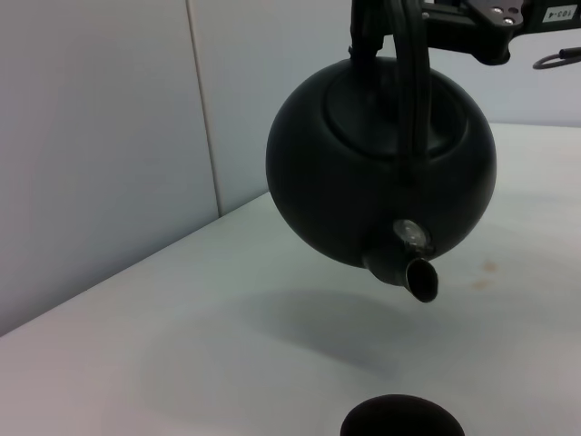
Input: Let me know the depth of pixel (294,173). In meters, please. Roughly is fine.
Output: 0.27 m
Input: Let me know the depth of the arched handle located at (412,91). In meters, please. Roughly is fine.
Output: 0.23 m
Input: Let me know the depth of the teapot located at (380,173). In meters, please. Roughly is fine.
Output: 0.25 m
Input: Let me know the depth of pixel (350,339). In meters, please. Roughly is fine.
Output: 0.34 m
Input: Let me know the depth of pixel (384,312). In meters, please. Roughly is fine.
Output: 0.37 m
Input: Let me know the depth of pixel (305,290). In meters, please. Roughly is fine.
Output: 0.40 m
